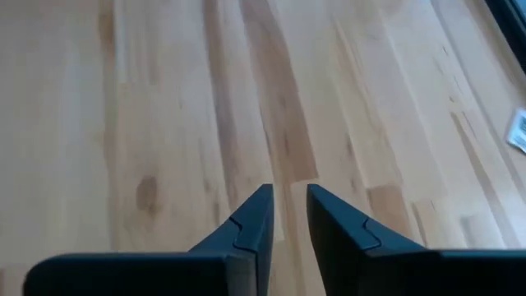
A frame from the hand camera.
how far r the fingers from the small white packet
Reply in plain English.

13.5 inches.

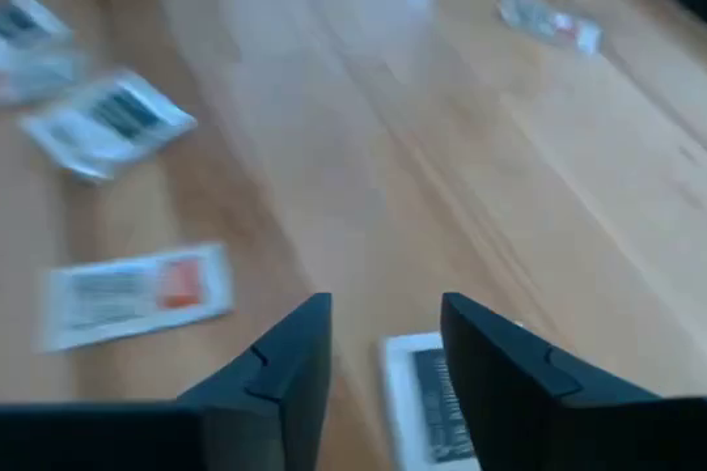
how far r the fingers from the thin white packet at (113, 123)
Reply in plain English.

6.8 inches.

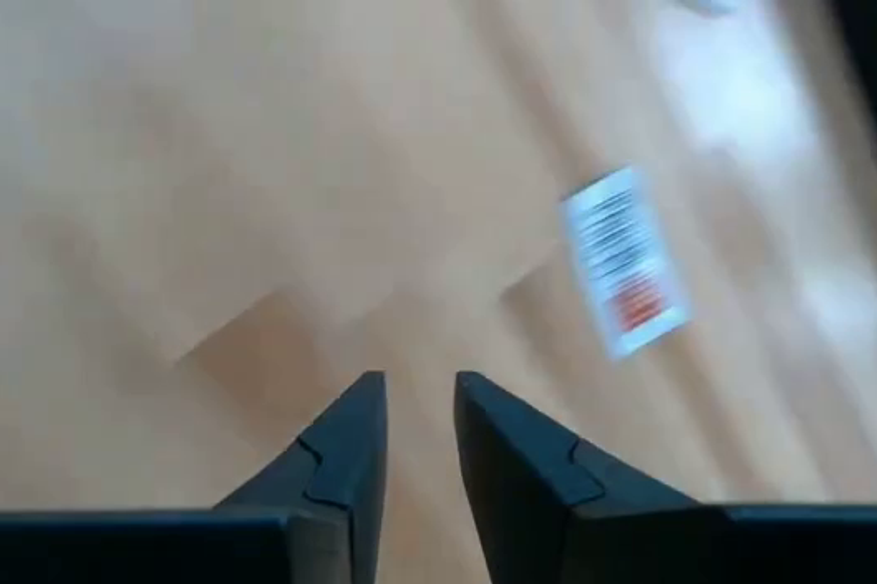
how far r the fingers from the small white packet at (625, 271)
Reply in plain English.

4.8 inches.

